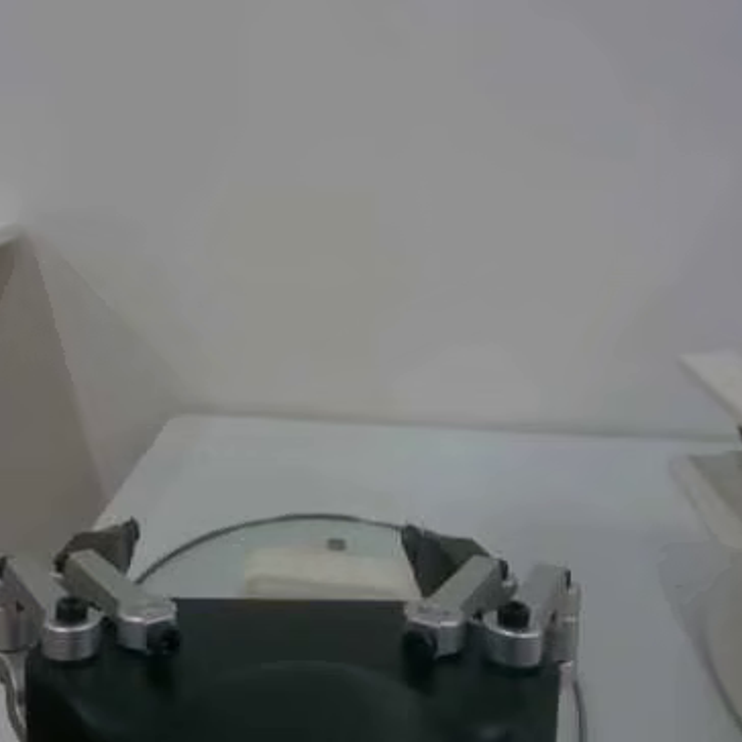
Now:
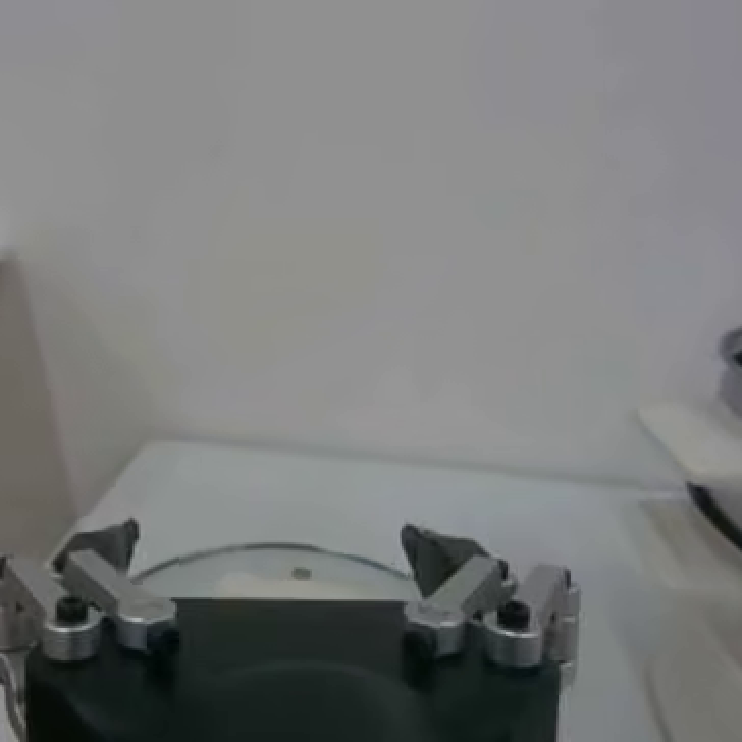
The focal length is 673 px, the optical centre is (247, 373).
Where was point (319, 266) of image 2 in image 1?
[336, 229]
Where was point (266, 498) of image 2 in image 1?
[293, 469]
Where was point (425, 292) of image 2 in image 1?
[447, 251]
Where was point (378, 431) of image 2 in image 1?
[404, 396]
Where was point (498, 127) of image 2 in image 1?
[519, 73]
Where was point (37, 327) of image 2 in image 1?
[52, 307]
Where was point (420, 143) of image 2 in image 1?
[438, 95]
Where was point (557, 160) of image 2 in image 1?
[582, 104]
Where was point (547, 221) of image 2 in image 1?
[573, 169]
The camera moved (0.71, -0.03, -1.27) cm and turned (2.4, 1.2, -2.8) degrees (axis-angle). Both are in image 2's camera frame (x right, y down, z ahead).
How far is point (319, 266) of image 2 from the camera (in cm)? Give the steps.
Match in image 1: (336, 229)
Lens distortion: small
With the camera's turn undone = (336, 229) rotated by (-2.4, -1.2, 2.8) degrees = (327, 263)
Parallax in x = 327 - 319 = 8 px, too small to triangulate
Depth ≈ 65.5 cm
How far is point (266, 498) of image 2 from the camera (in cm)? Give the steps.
Match in image 1: (293, 469)
Lens distortion: small
With the camera's turn undone = (293, 469) rotated by (-2.4, -1.2, 2.8) degrees = (274, 500)
Parallax in x = 274 - 266 = 8 px, too small to triangulate
Depth ≈ 62.0 cm
